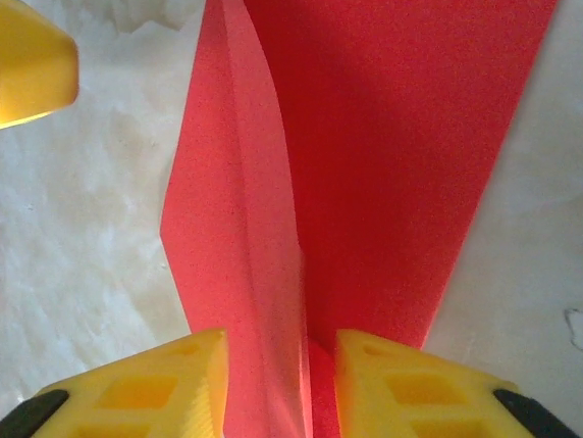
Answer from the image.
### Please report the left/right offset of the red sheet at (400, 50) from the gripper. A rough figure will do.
right 3 cm

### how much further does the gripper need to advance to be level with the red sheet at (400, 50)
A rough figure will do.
3 cm

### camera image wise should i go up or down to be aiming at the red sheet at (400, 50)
up

